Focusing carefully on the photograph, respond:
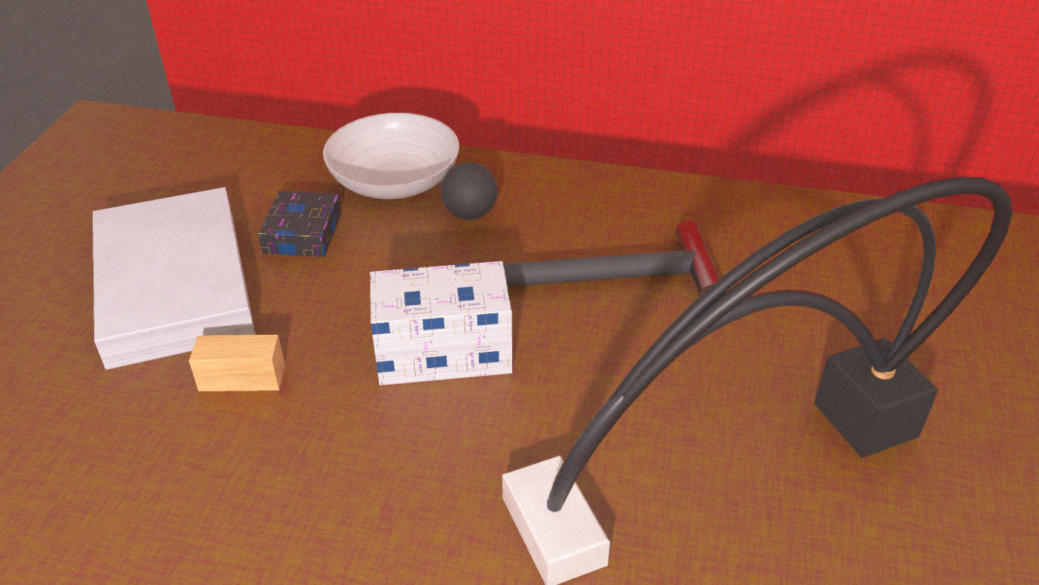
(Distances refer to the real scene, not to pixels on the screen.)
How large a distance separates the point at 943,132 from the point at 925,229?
685 millimetres

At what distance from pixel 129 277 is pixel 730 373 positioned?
618 millimetres

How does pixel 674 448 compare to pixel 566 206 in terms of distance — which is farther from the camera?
pixel 566 206

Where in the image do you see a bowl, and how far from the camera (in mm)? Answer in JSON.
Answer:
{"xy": [391, 154], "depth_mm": 1244}

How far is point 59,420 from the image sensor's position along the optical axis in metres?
0.916

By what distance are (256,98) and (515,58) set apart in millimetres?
444

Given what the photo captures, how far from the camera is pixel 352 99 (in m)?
1.536

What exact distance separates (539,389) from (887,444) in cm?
32.1

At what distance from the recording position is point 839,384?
880 mm

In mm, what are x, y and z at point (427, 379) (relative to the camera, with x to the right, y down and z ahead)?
(-90, 85, 951)

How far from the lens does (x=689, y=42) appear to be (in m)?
1.352

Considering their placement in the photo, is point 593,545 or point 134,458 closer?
point 593,545

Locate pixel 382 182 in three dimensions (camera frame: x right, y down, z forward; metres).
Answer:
(-0.168, -0.135, 1.200)

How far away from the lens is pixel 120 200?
1.179 metres

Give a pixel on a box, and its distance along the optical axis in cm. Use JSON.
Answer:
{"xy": [300, 223], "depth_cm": 109.5}

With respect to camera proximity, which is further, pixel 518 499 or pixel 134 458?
pixel 134 458

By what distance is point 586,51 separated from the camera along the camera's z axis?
54.92 inches

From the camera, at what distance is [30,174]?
1221 mm

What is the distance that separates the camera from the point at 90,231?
1.134m
